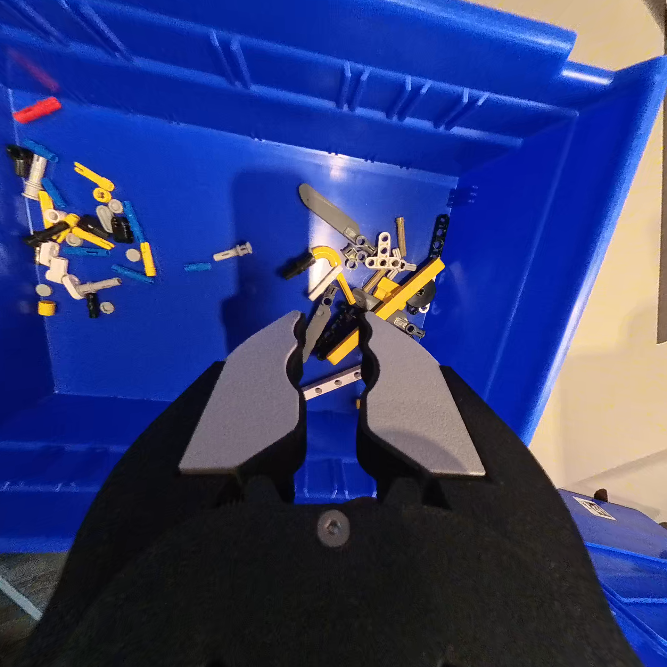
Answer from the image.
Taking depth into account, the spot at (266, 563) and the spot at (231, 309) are 6.7 inches apart.
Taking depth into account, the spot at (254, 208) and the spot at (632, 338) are 12.7 inches apart.
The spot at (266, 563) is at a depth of 1.8 inches.
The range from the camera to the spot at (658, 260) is 8.6 inches.
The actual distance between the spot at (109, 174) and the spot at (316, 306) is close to 5.8 inches.
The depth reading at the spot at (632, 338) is 9.4 inches.
